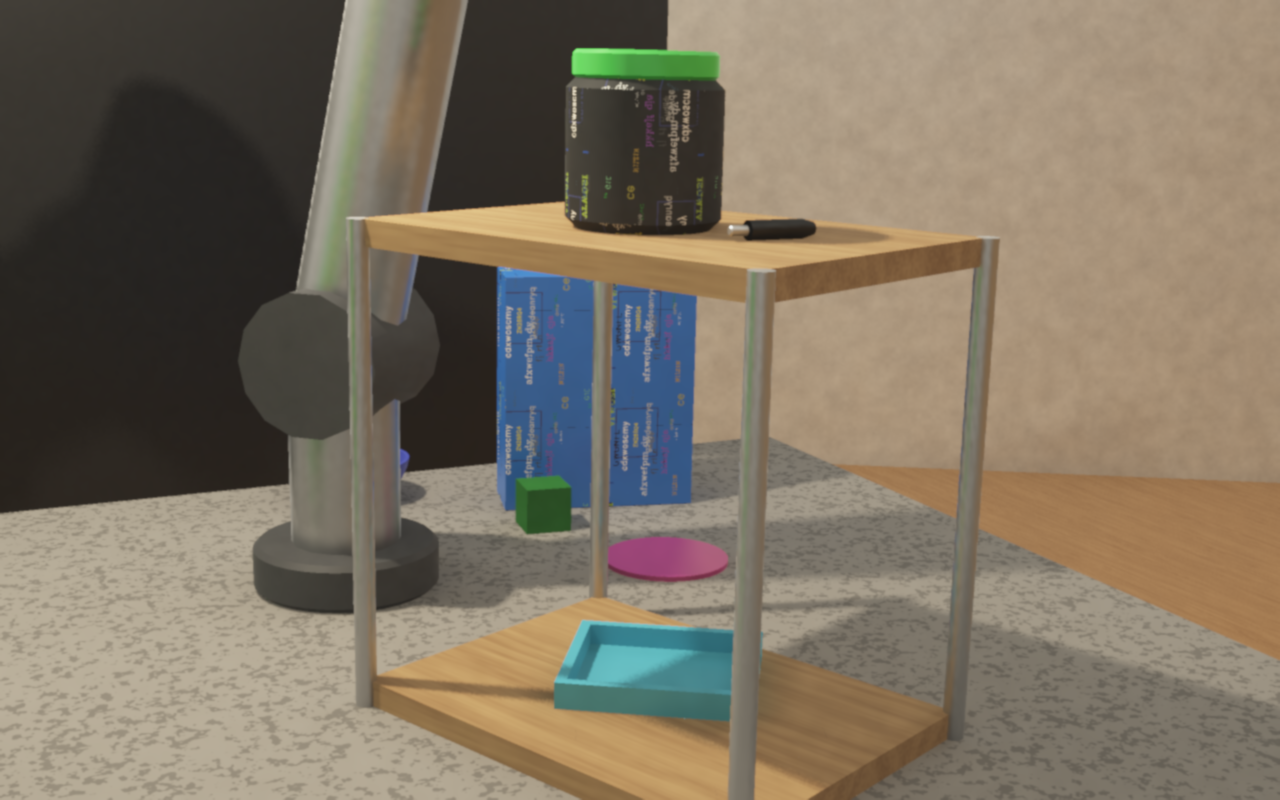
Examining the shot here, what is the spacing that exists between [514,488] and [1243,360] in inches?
145.72

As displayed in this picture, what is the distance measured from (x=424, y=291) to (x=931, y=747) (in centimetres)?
97.6

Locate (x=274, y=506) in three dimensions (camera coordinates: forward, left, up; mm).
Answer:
(1318, 318, -93)

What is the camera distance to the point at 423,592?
110.1 centimetres

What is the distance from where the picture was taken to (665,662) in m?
0.945

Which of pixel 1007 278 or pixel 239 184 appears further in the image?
pixel 1007 278

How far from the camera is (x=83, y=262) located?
153.5cm

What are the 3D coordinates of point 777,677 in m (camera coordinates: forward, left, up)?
(0.934, -0.085, -0.171)

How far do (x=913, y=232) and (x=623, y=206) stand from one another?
169 millimetres

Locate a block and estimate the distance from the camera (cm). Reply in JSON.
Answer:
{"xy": [543, 504], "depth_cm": 125.4}

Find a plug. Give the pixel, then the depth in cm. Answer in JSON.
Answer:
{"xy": [773, 229], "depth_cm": 78.7}

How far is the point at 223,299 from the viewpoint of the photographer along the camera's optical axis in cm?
160.4

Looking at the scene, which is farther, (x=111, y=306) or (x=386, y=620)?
(x=111, y=306)

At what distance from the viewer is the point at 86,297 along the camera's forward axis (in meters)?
1.543

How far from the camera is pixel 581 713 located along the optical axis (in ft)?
2.875

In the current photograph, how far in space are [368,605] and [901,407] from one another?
3.826 metres

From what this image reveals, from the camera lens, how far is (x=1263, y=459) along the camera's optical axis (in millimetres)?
4548

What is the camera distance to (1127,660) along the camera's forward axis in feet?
3.329

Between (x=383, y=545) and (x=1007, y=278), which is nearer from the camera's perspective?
(x=383, y=545)
